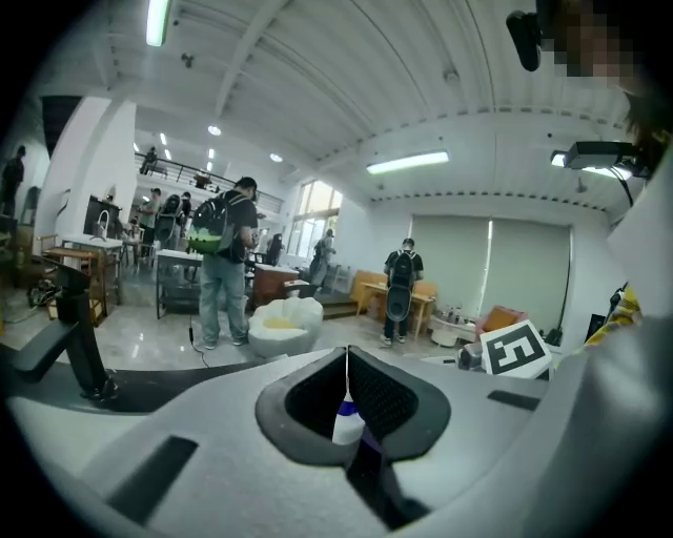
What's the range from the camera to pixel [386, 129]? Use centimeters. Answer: About 170.0 cm
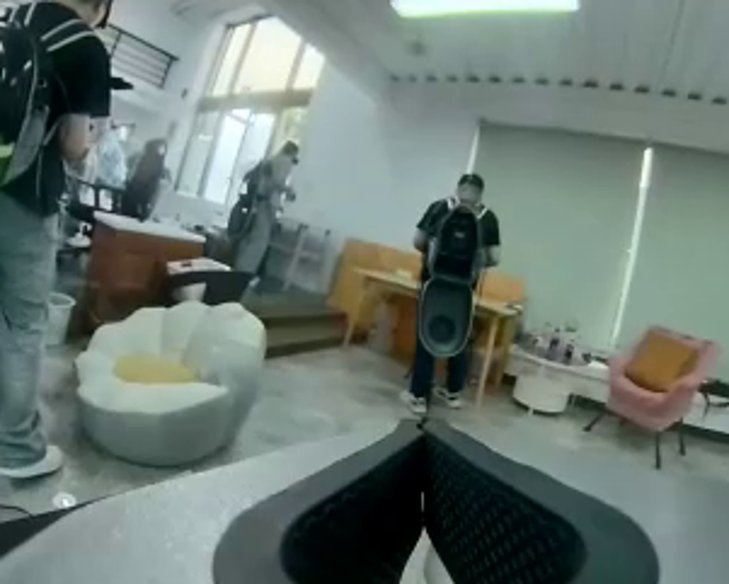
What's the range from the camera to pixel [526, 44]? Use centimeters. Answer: About 244.9 cm
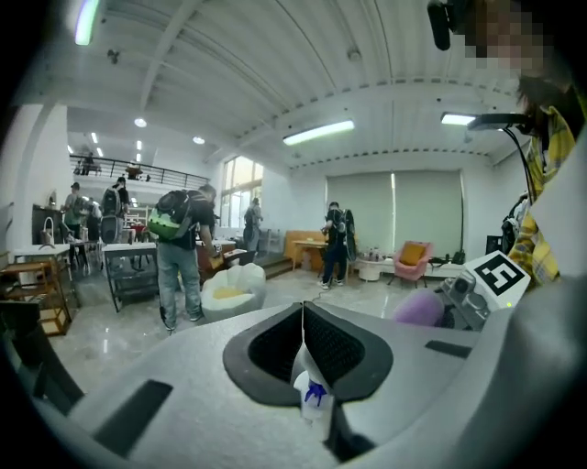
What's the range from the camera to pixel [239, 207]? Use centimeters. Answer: About 542.5 cm
